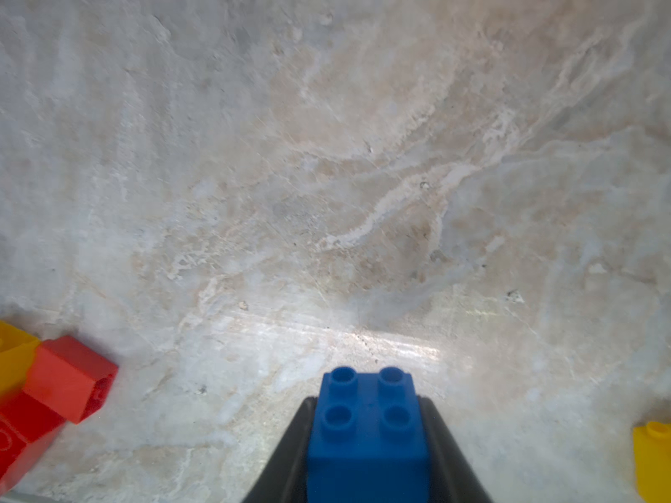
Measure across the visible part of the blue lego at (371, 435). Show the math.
Physical span ≈ 3.0 cm
Endpoints: (310, 435), (424, 435)
Apparent span = 424 − 310 = 114 px
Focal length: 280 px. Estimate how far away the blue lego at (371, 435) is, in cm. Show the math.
Distance from the camera = focal length × physical span / apparent span = 280 × 3.0 / 114 = 7.4 cm
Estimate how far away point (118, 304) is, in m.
0.173
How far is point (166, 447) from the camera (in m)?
0.183
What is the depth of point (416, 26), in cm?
14.0
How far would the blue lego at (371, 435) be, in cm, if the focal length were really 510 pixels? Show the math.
Distance from the camera = focal length × physical span / apparent span = 510 × 3.0 / 114 = 13.4 cm
